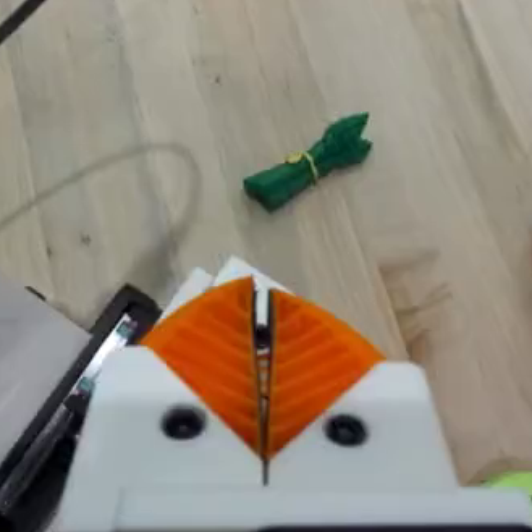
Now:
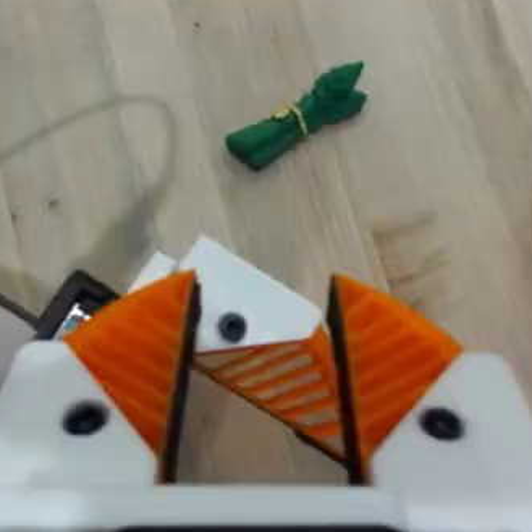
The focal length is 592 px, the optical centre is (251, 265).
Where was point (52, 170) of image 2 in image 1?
[85, 210]
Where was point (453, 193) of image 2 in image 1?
[453, 232]
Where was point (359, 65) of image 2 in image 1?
[365, 116]
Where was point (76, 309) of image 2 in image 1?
[127, 319]
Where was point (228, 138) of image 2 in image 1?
[246, 181]
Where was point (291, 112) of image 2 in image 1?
[303, 157]
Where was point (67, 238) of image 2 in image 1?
[97, 272]
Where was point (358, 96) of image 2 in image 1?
[363, 144]
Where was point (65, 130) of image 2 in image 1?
[97, 174]
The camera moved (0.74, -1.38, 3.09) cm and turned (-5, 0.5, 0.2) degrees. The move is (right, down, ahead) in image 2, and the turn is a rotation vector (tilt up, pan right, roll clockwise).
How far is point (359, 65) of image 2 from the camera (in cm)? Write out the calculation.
In image 1: (365, 116)
Lens distortion: small
Without the rotation = (365, 116) rotated by (5, -0.5, -0.2) degrees = (362, 60)
Disparity in y = 60 − 65 = -5 px, too small to triangulate
Depth by eye ≈ 39.3 cm
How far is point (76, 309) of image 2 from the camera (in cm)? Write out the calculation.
In image 1: (127, 319)
Lens distortion: small
Without the rotation = (127, 319) rotated by (5, -0.5, -0.2) degrees = (122, 268)
Disparity in x = 122 − 76 = 46 px
Pixels from centre = 122 − 251 = -129 px
Depth = (focal length × move right − pixels from centre × move ahead) ÷ disparity = (592 × 0.74 − (-129) × 3.09) ÷ 46 = (438.08 − (-398.61)) ÷ 46 = 836.69 ÷ 46 = 18.2 cm
